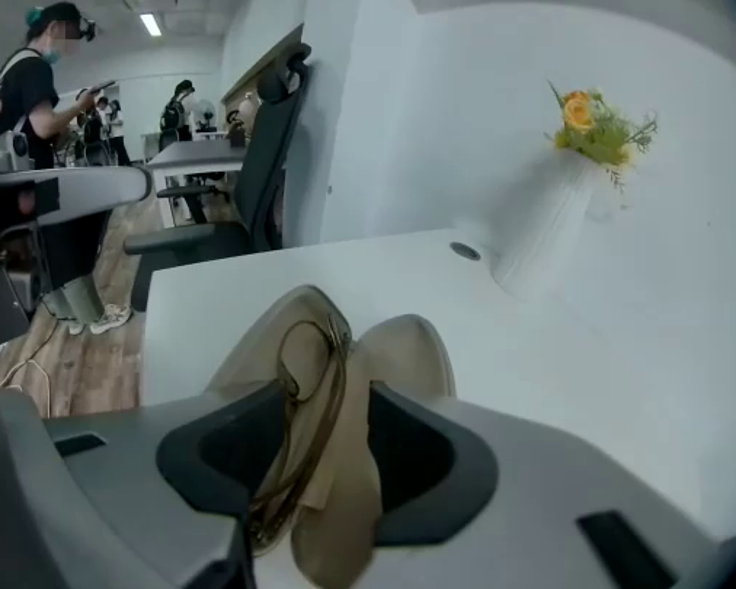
Depth reading at pixel (140, 293)?
a) 95 centimeters
b) 48 centimeters
c) 188 centimeters
Answer: b
nearer the camera? pixel (277, 175) or pixel (524, 323)
a) pixel (277, 175)
b) pixel (524, 323)
Answer: b
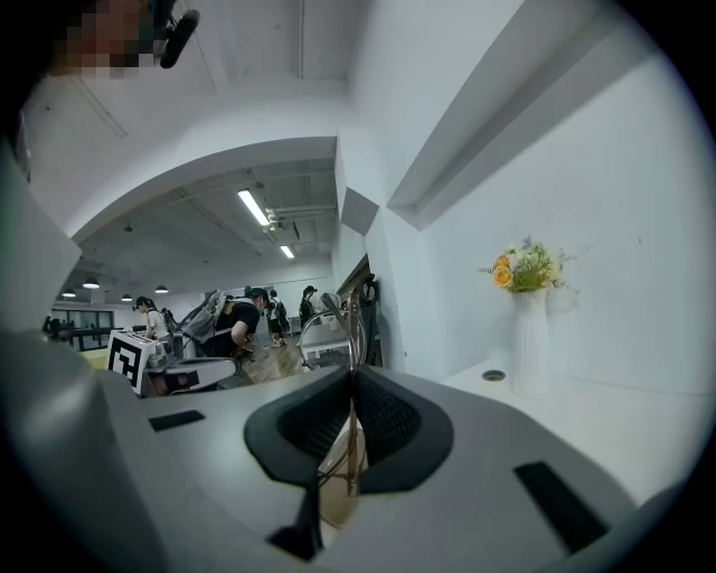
Depth reading at pixel (320, 266)?
a) 463 centimeters
b) 979 centimeters
c) 219 centimeters
Answer: a
nearer the camera? pixel (501, 318) or pixel (420, 251)
a) pixel (501, 318)
b) pixel (420, 251)
Answer: a
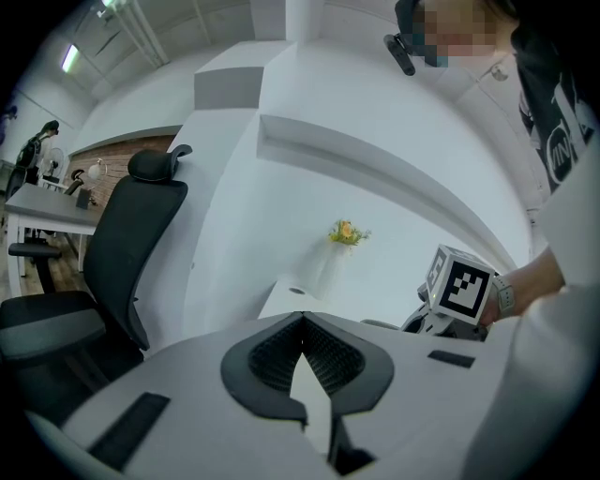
Depth reading at pixel (259, 306)?
a) 124 centimeters
b) 63 centimeters
c) 242 centimeters
d) 32 centimeters
Answer: b
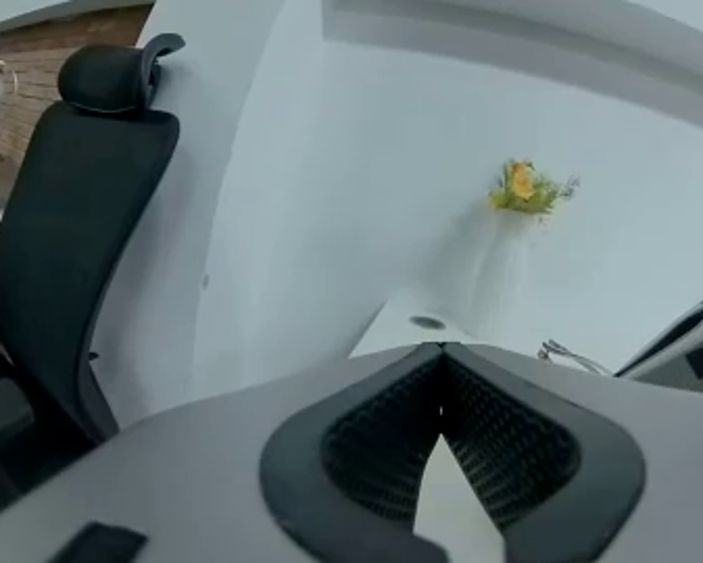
Depth reading at pixel (232, 76)?
a) 107 centimeters
b) 52 centimeters
c) 219 centimeters
d) 448 centimeters
Answer: b
